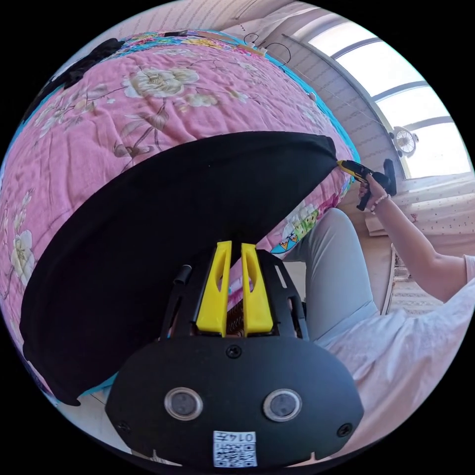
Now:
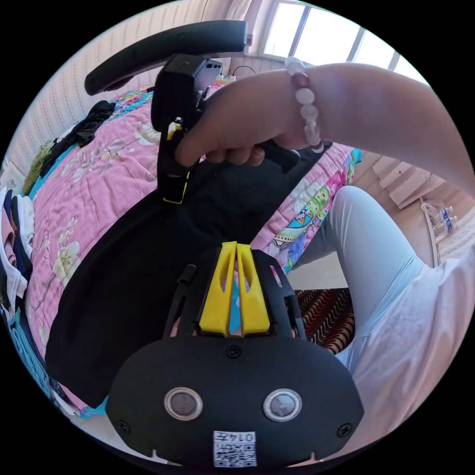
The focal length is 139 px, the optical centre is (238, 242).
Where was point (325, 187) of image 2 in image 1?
[317, 210]
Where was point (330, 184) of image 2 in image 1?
[322, 207]
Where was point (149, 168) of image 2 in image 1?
[122, 134]
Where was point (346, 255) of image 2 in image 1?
[314, 278]
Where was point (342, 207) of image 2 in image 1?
[324, 232]
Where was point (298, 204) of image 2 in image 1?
[287, 228]
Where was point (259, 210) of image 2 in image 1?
[248, 233]
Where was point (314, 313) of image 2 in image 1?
hidden
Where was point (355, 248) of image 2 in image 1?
[322, 276]
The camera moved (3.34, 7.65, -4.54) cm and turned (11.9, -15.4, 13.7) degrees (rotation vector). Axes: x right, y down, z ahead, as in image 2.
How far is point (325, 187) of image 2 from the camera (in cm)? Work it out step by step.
In image 1: (317, 210)
Lens distortion: too large to triangulate
Depth by eye ≈ 34.1 cm
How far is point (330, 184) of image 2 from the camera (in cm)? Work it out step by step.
In image 1: (322, 207)
Lens distortion: too large to triangulate
Depth by eye ≈ 35.7 cm
